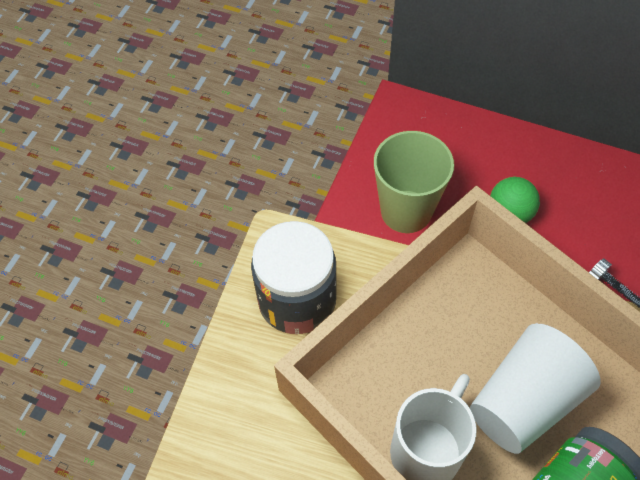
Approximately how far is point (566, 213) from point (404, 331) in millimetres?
252

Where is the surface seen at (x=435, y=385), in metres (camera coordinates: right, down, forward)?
(0.121, 0.153, 0.799)

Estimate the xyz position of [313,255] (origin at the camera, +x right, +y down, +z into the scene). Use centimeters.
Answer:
(-0.7, 1.6, 76.2)

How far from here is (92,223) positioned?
2.010 metres

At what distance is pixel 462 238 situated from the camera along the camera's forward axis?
88.7 centimetres

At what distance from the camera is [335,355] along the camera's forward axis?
32.19 inches

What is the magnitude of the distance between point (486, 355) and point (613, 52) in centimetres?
40.4

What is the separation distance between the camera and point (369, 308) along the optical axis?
79.9 centimetres

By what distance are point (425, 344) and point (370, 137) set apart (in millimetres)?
288

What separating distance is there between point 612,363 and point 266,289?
0.376 metres

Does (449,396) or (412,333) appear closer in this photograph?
(449,396)

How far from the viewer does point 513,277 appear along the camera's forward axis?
2.823 feet

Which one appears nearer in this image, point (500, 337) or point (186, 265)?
point (500, 337)

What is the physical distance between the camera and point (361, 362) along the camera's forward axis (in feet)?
2.668

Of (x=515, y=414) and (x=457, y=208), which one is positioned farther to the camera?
(x=457, y=208)

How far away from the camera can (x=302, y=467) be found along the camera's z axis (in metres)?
0.762

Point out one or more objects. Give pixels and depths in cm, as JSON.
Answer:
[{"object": "jar", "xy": [294, 277], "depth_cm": 75.0}, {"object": "cup", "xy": [414, 174], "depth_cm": 89.6}]

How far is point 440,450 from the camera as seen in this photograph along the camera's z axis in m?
0.761
